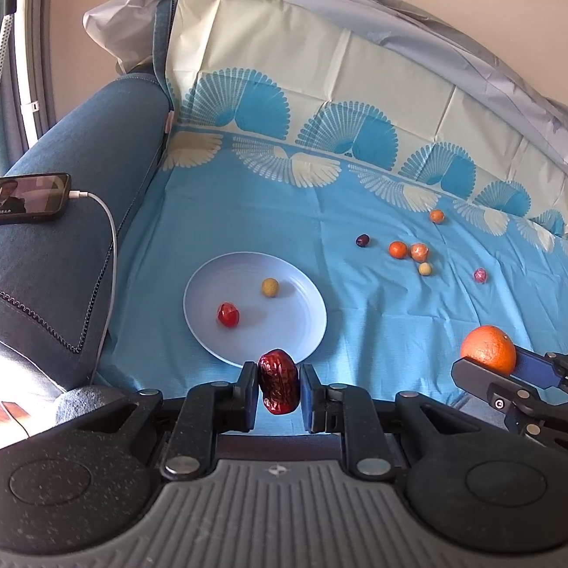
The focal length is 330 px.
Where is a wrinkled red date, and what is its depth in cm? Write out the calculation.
Pixel: (278, 379)
Opposite edges: (272, 350), (285, 413)
Size in pixels = √((285 - 272)² + (413 - 350)²) = 64 px
Physical size ≈ 2.9 cm
Distance = focal length × physical size / size in pixels = 330 × 2.9 / 64 = 15.0 cm
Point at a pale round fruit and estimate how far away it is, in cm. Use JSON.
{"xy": [268, 289], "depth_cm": 47.2}
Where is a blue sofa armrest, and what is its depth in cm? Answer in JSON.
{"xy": [28, 290], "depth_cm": 24.3}
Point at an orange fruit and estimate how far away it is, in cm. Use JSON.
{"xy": [487, 344], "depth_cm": 15.7}
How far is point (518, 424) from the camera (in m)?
0.110
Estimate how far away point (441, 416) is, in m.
0.081
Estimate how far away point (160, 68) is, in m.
0.583
